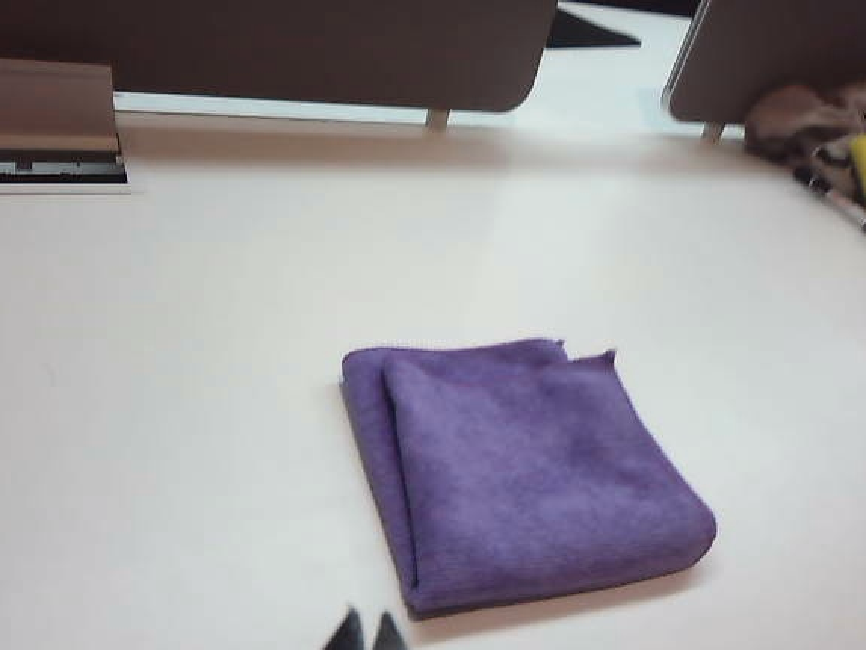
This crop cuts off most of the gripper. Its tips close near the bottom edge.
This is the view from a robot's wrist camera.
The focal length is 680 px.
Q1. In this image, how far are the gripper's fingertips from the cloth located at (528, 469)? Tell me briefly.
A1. approx 26 centimeters

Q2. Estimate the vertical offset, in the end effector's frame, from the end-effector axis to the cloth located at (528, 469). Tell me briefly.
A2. Go 13 centimeters down.

